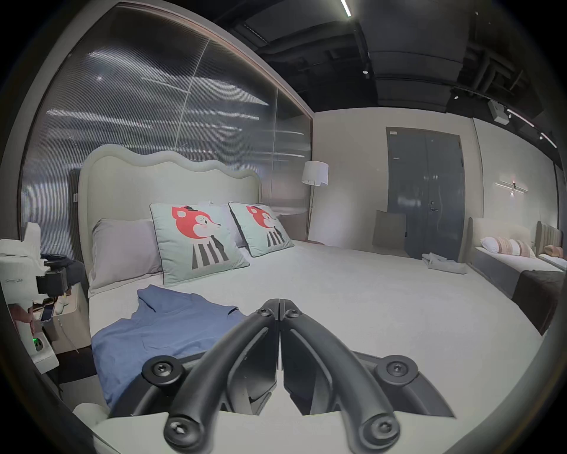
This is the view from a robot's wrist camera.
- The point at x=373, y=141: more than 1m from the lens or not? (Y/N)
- Y
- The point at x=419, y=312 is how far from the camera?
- 0.39m
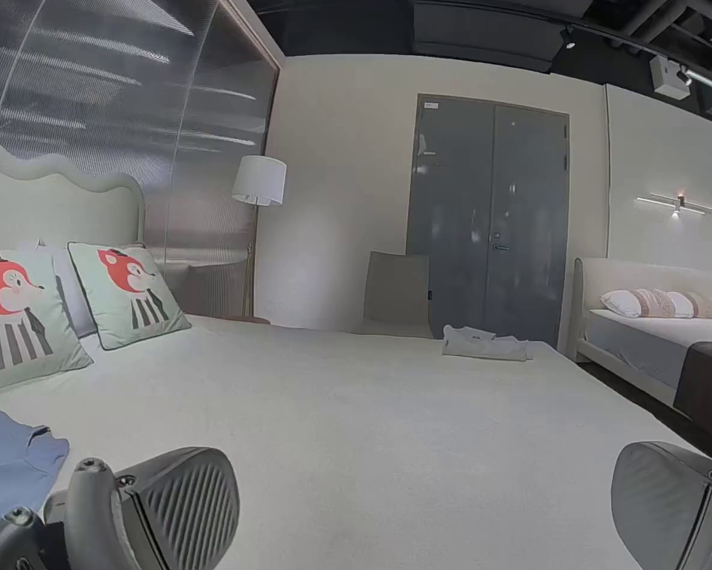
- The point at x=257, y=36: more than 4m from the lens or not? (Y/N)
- N
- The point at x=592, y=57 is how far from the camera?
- 2.41m
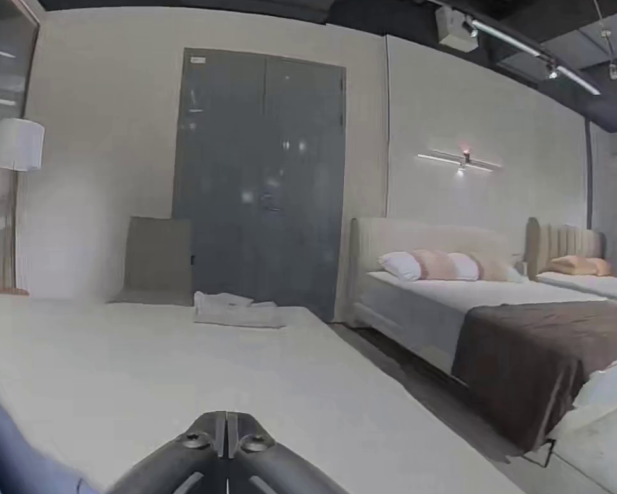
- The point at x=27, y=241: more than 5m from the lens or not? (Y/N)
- N
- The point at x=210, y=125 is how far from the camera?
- 2.79m
